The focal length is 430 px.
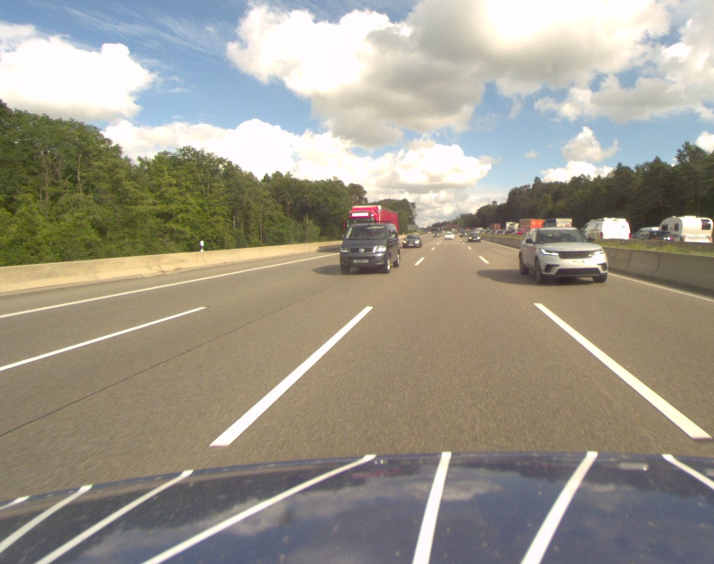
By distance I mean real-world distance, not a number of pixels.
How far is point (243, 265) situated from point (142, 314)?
1512 cm

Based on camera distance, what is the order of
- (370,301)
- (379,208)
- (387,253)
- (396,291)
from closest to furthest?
(370,301), (396,291), (387,253), (379,208)

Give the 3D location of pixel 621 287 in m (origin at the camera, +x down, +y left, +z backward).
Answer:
(0.20, -7.42, -10.81)

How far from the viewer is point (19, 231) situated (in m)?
42.2

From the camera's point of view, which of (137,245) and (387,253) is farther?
(137,245)

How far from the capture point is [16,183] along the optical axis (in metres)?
62.0

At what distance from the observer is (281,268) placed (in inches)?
912

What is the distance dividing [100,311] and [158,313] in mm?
1567

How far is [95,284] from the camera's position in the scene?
58.3 ft

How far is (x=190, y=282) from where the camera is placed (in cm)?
1776

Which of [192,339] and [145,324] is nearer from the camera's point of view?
[192,339]

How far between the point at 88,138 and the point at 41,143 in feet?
28.3

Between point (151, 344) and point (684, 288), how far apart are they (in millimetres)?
11649

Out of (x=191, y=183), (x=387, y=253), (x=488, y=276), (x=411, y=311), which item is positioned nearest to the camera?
(x=411, y=311)

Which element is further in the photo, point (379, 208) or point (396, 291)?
point (379, 208)

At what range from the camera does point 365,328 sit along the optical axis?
313 inches

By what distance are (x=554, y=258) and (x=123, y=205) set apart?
57330 mm

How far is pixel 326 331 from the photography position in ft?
25.9

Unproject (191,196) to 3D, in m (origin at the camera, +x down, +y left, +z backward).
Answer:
(-15.29, 27.00, -81.21)

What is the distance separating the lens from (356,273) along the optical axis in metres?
18.3

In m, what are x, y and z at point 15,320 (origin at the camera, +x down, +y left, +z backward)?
(0.71, 7.04, -11.21)

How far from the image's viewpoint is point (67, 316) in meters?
11.3

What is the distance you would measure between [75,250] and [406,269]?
127ft
